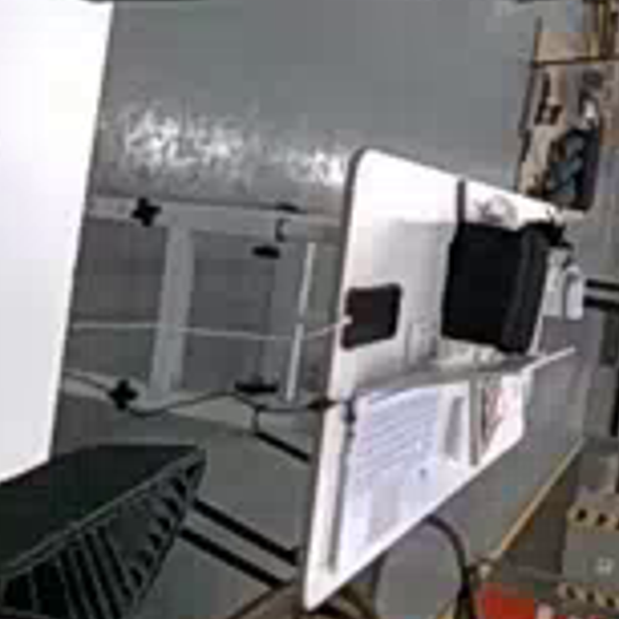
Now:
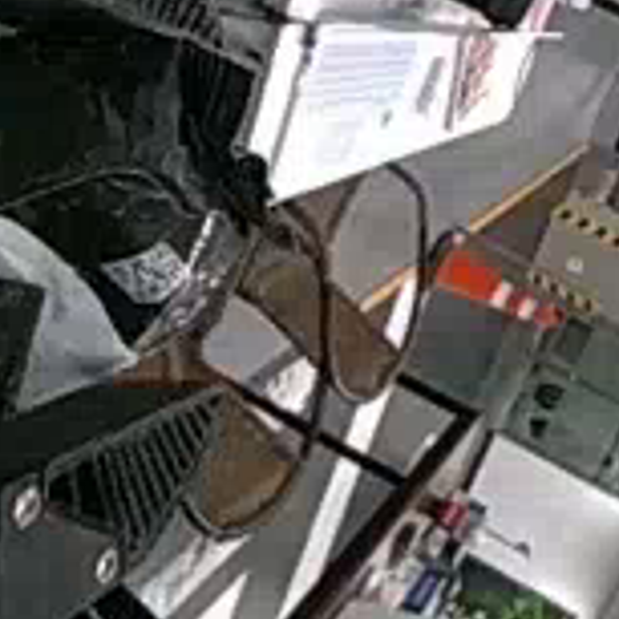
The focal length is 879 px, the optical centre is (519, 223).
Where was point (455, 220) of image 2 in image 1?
[477, 552]
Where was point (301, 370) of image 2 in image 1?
out of view
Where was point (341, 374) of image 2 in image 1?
out of view
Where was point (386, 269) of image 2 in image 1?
out of view
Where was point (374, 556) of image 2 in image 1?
out of view
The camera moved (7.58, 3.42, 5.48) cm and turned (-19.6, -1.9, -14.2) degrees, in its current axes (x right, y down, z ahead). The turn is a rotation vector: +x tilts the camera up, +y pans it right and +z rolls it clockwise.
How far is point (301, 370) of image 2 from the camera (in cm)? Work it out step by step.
In image 1: out of view, so can't triangulate
Depth by eye ~ 389.1 cm
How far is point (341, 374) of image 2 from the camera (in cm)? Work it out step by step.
In image 1: out of view, so can't triangulate
Depth by eye ~ 200.2 cm
